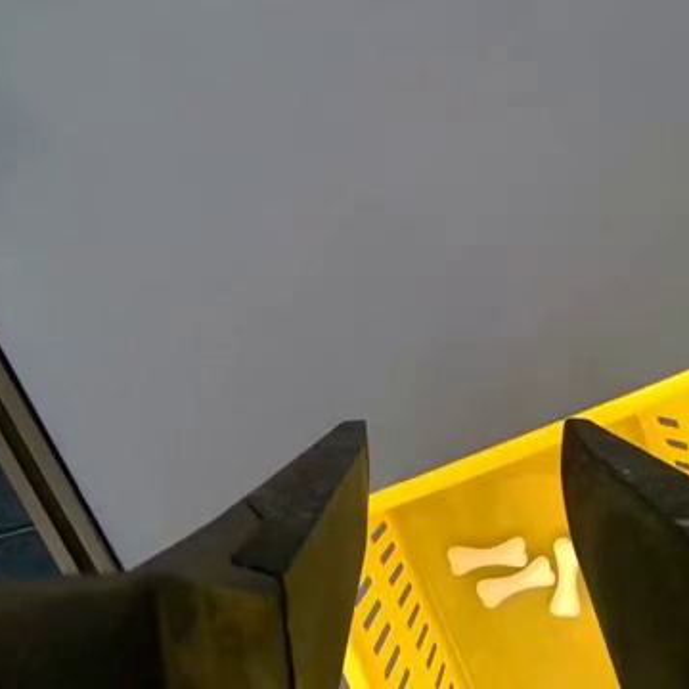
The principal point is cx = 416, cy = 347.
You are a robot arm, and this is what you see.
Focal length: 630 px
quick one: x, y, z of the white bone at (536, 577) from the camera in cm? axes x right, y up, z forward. (3.9, -7.5, 20.0)
